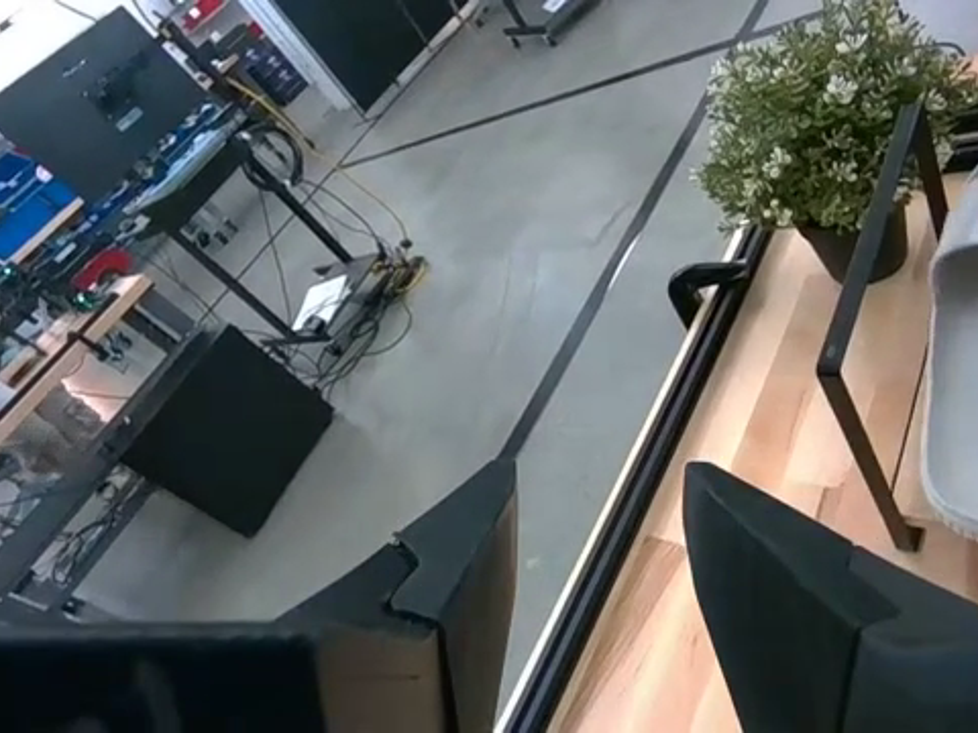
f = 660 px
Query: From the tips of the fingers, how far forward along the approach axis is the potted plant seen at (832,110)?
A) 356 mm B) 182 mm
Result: A) 356 mm
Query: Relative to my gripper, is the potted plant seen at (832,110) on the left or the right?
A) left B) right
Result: B) right
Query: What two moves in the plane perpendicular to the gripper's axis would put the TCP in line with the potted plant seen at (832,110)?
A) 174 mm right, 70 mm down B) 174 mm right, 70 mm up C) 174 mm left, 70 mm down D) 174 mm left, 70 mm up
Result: B) 174 mm right, 70 mm up
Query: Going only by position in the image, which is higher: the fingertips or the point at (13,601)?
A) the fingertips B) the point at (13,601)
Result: A) the fingertips
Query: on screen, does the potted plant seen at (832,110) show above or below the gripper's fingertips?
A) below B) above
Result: B) above
